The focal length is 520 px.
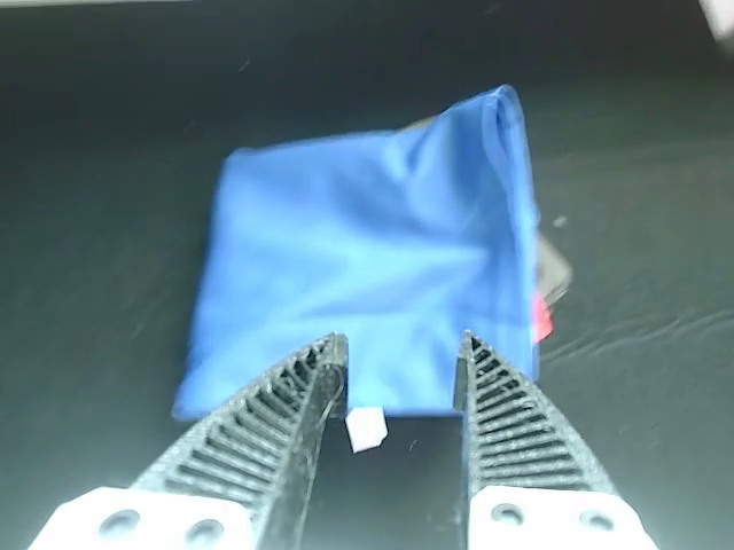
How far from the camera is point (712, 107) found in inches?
16.62

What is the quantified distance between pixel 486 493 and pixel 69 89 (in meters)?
0.390

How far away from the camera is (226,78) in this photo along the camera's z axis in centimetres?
37.7

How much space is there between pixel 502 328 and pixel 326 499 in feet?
0.523

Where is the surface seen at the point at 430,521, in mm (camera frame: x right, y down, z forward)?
(43, 156, 320)

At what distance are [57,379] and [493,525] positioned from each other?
313mm

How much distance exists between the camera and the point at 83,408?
12.22 inches

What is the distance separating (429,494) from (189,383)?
17.2 centimetres

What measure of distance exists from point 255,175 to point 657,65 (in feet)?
1.151

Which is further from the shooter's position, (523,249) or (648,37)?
(648,37)

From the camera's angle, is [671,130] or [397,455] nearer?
[397,455]

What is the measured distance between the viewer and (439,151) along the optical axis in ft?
0.860

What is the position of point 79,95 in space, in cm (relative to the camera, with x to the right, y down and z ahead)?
(-19.4, -11.8, 36.1)

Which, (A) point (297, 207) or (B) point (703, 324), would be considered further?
(B) point (703, 324)

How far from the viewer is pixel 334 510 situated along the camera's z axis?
31.5cm

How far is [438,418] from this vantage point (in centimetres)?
33.2

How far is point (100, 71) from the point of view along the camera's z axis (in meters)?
0.367

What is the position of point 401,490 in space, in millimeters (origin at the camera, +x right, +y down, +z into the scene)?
(25, 138, 322)

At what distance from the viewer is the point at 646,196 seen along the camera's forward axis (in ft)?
1.287

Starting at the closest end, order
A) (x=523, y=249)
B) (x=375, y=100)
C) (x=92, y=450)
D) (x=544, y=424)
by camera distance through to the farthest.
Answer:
(x=544, y=424) < (x=523, y=249) < (x=92, y=450) < (x=375, y=100)

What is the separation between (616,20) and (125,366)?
45.8 centimetres

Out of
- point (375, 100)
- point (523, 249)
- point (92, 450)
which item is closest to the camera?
point (523, 249)

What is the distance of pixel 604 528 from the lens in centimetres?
7.5
